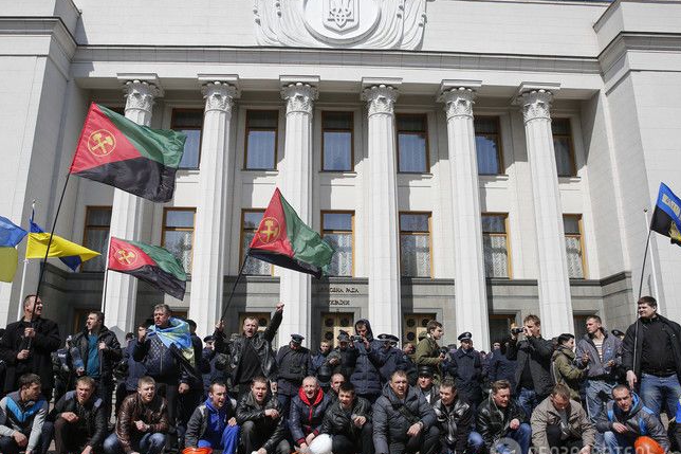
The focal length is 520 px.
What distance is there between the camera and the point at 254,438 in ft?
23.2

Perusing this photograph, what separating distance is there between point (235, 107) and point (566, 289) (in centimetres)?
1352

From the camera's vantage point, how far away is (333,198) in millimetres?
19313

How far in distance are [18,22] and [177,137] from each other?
1252 cm

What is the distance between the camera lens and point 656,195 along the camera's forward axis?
1688cm

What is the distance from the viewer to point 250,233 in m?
18.8

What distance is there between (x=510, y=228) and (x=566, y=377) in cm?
1216

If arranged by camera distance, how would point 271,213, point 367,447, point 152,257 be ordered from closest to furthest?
1. point 367,447
2. point 271,213
3. point 152,257

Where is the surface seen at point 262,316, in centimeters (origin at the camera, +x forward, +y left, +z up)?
(1783, 268, -308)

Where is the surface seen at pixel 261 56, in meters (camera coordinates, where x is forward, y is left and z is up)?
(18.86, 2.88, 6.20)

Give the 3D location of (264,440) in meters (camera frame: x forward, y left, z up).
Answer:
(7.25, 1.06, -2.98)

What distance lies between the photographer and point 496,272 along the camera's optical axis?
1909 centimetres

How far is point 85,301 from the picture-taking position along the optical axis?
57.4ft

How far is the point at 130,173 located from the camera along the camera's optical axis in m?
8.28

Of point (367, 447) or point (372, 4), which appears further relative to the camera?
point (372, 4)

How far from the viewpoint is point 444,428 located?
6.98 m

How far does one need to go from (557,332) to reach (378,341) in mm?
10360

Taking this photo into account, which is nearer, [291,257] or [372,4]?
[291,257]

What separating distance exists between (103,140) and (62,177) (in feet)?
35.5

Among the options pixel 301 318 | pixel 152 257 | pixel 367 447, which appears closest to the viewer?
pixel 367 447

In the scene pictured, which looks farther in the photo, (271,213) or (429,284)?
(429,284)

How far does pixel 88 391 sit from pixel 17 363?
150 centimetres

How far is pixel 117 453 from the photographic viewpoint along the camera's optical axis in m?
6.67
